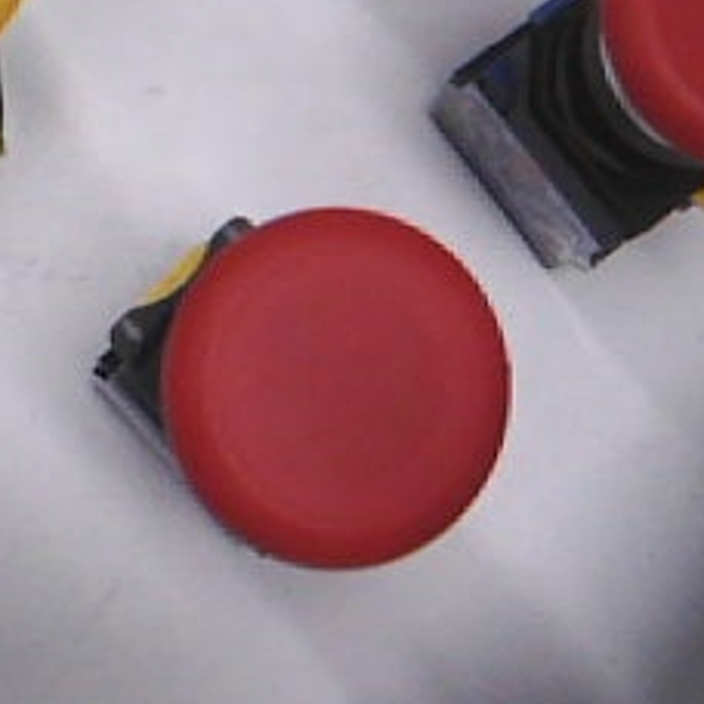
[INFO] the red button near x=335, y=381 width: 3.7 centimeters
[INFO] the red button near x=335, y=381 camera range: 15.9 centimeters
